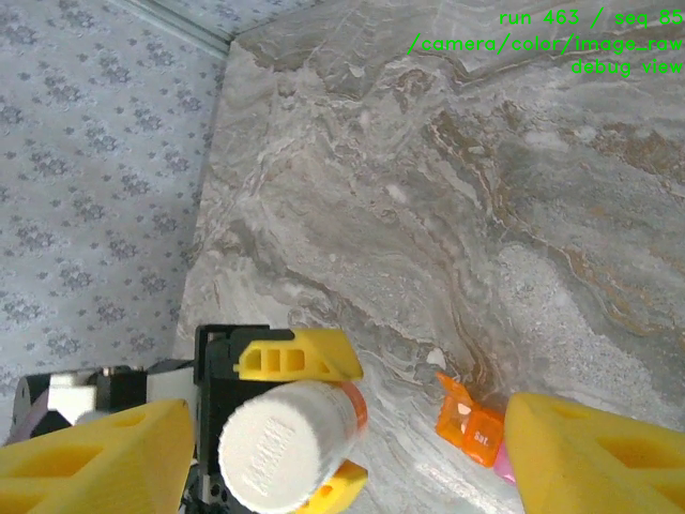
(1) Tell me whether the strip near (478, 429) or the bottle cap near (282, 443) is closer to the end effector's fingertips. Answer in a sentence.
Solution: That's the bottle cap.
